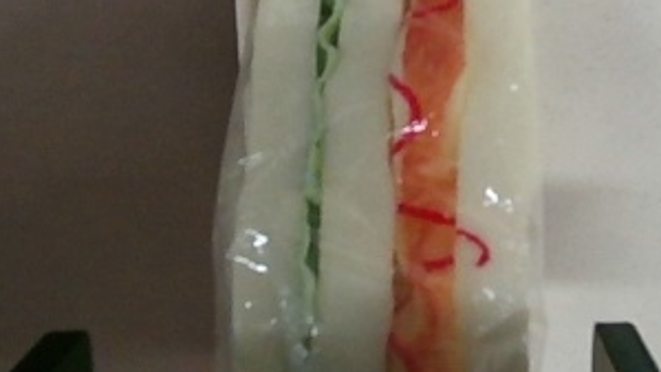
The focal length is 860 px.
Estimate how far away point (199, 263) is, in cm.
22.7
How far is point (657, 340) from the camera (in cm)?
22.6
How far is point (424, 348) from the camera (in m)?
0.127
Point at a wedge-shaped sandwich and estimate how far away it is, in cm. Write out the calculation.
Position in the image: (386, 216)
Edges: (232, 205), (534, 205)
Apparent size = 534 − 232 = 302 px
Physical size ≈ 4.9 cm
Depth = focal length × physical size ÷ apparent size = 860 × 4.9 ÷ 302 = 14.0 cm
